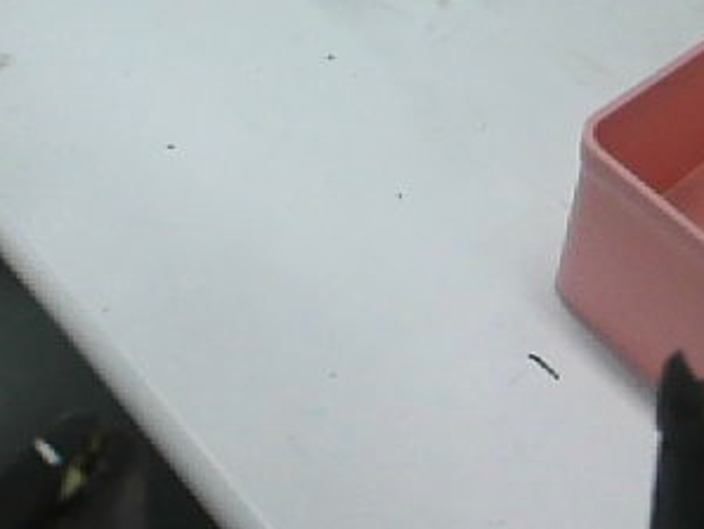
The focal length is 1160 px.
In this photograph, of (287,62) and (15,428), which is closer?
(287,62)

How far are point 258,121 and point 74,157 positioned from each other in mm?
86

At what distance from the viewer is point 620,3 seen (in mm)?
612

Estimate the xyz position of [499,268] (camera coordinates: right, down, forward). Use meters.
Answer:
(0.065, 0.001, 0.513)

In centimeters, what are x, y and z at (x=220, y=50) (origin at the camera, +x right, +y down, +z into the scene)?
(-6.5, -10.6, 56.9)

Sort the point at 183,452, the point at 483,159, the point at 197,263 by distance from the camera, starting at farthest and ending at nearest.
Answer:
the point at 483,159 → the point at 197,263 → the point at 183,452

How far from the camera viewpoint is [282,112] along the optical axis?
1.810 ft

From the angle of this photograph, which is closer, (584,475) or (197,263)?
(584,475)

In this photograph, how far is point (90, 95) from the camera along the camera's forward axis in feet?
1.790

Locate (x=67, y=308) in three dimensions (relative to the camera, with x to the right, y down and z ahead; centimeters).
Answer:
(-11.8, 1.8, 48.6)

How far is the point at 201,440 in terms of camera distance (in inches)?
17.99

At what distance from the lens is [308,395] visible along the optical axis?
471 millimetres

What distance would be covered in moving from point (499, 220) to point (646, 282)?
10.0 cm

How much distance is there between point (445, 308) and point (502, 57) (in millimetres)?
154

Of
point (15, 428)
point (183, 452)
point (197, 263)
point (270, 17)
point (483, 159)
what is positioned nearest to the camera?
point (183, 452)

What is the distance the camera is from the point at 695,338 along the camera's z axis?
0.438 meters

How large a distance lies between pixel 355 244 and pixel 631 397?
0.438 feet

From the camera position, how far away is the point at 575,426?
47.4 cm

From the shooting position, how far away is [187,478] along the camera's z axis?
17.96 inches

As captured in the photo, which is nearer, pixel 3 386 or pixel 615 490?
pixel 615 490

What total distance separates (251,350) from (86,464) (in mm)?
381

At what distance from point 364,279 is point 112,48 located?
0.579ft

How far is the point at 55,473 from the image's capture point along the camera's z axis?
0.325ft
